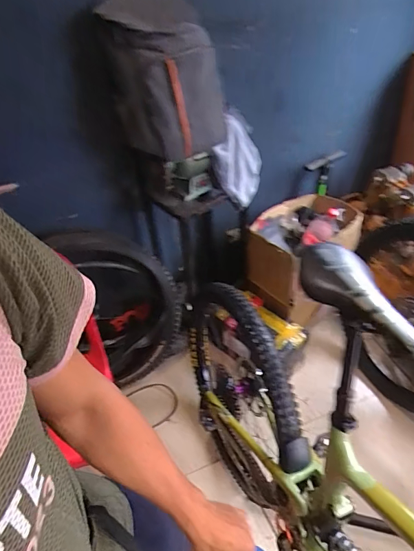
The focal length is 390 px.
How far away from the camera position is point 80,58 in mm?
1129

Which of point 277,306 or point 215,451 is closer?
point 215,451

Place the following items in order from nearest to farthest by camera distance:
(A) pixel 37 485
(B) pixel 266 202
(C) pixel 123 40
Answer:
1. (A) pixel 37 485
2. (C) pixel 123 40
3. (B) pixel 266 202

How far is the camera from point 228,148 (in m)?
1.28

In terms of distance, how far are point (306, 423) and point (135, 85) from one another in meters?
1.26

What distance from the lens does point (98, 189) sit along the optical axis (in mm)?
1522

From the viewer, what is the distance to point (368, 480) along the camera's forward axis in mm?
640

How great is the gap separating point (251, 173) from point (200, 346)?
63.5 centimetres

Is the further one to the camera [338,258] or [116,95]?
[116,95]

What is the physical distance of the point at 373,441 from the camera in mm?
1448

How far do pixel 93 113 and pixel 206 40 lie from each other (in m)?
0.38

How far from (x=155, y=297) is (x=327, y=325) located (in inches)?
29.61

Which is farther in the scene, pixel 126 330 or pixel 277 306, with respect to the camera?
pixel 126 330

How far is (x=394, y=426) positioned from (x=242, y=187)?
3.556 ft

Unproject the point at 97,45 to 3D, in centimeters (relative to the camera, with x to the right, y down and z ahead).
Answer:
(-27.5, -58.5, 107.3)

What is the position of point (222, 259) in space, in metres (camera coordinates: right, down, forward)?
(0.073, -0.068, 1.755)

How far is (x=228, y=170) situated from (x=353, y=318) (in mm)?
844

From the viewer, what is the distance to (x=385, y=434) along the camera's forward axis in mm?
1446

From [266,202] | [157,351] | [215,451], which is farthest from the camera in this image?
[266,202]

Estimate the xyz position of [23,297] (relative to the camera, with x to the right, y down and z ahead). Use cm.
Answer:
(-12.3, 1.5, 27.0)

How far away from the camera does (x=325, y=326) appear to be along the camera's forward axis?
164.4cm

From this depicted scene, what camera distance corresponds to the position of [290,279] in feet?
4.75

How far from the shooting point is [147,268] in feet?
4.71
